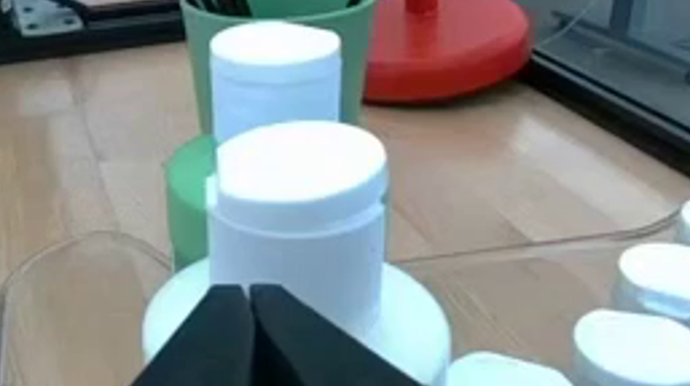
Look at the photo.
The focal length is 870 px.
How much distance separates the camera from pixel (170, 73)?
A: 386 mm B: 1066 mm C: 1772 mm D: 642 mm

D

From this vantage point, how far off is pixel (522, 132)?
A: 554 mm B: 226 mm C: 354 mm D: 866 mm

A

Estimate the camera's range to pixel (527, 296).
A: 398 mm B: 213 mm

A

The white bottle located at (302, 223) — depth?
A: 21 mm B: 139 mm C: 75 mm D: 40 mm

B

Camera-to-pixel (119, 213) range?
A: 449 mm B: 855 mm

A

Please report the distance between the lens and pixel (489, 79).
A: 2591 mm B: 970 mm C: 593 mm D: 1585 mm

C

What's the extra depth of pixel (398, 202) beyond pixel (331, 379)?
A: 993 mm B: 392 mm C: 623 mm D: 1581 mm

B

